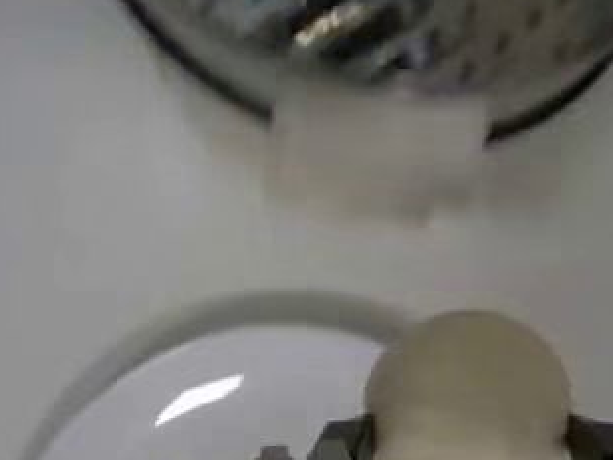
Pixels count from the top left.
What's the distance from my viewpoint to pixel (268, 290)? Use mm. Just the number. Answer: 440
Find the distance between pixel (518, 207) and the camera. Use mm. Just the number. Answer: 454
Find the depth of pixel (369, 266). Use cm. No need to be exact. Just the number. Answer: 44
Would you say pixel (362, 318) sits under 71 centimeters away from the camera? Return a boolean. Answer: True
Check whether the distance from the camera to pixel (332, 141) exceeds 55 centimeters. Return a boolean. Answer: False
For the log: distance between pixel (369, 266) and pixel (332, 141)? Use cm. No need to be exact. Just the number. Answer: 20
